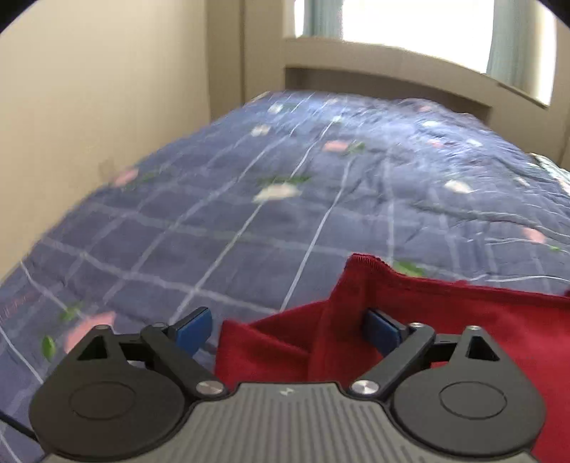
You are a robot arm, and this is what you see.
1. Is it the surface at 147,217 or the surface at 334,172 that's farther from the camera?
the surface at 334,172
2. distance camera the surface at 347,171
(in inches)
approximately 14.2 inches
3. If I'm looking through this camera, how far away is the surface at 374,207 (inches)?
approximately 11.3 inches
